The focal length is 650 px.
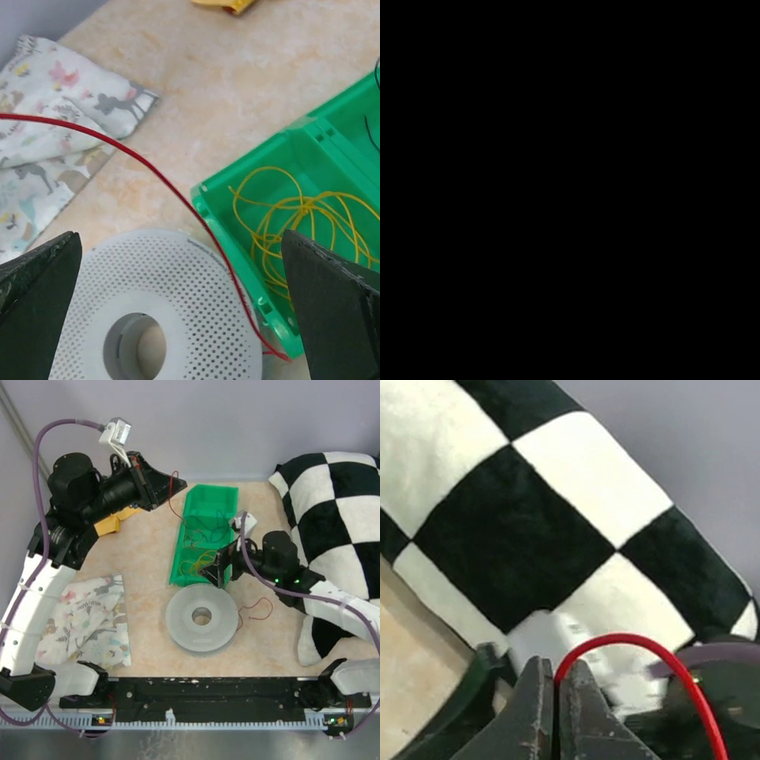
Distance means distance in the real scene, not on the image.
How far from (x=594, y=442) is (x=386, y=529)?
0.242 meters

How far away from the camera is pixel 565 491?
25.49 inches

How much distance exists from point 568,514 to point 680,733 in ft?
1.149

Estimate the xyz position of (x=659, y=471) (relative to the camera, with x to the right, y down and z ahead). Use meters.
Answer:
(0.120, -0.132, 0.875)

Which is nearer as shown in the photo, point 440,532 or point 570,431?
point 440,532

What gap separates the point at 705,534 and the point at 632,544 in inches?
9.77

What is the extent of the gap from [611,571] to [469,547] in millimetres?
140

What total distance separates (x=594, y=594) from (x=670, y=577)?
0.297 feet

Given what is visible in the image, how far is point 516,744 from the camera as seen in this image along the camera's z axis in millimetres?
90

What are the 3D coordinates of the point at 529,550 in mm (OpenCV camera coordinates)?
(-39, -19, 624)

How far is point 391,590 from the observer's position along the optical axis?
703mm

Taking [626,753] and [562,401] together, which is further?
[562,401]

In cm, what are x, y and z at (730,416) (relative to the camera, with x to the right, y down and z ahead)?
(19.7, -18.9, 79.8)

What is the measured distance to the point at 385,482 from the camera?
2.112 ft

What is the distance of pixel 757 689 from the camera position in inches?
13.01

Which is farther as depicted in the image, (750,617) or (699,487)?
(699,487)

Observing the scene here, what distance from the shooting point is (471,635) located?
66.8cm

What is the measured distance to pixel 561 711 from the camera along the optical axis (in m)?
0.108

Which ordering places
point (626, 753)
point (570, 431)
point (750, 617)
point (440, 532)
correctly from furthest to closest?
1. point (750, 617)
2. point (570, 431)
3. point (440, 532)
4. point (626, 753)

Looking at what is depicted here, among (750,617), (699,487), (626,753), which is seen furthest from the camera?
(699,487)

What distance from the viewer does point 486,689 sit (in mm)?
365

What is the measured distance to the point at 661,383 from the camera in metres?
0.826

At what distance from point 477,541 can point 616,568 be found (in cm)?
13.8
